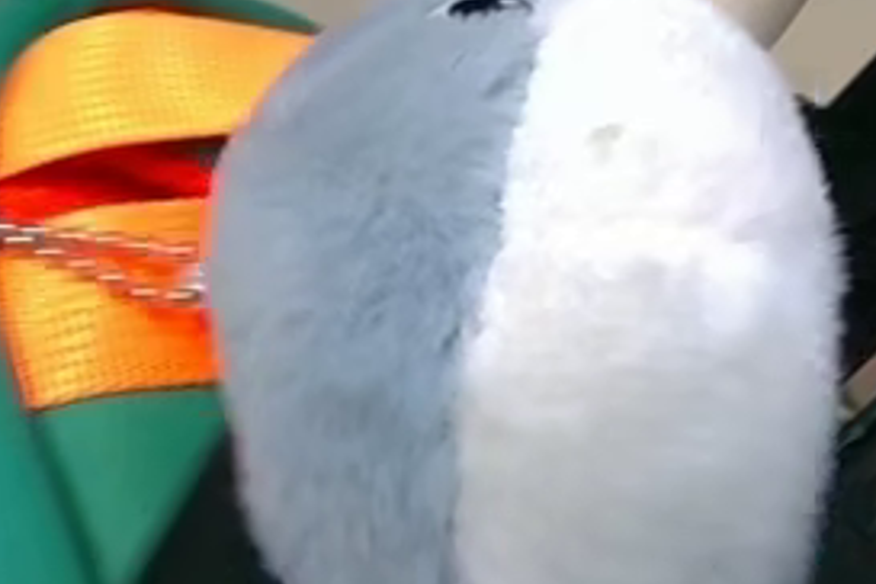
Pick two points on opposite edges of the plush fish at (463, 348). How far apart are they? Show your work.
Physical size ≈ 4.3 cm
Edge pixels: (220, 343), (836, 358)
Apparent size = √((836 - 220)² + (358 - 343)²) = 616 px
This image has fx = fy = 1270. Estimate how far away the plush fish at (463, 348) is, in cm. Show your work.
Distance = focal length · physical size / apparent size = 1270 · 4.3 / 616 = 8.9 cm
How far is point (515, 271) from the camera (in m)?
0.08
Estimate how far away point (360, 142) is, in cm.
8.8
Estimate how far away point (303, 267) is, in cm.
8.8
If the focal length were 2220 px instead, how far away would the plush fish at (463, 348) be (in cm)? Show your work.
Distance = focal length · physical size / apparent size = 2220 · 4.3 / 616 = 15.5 cm
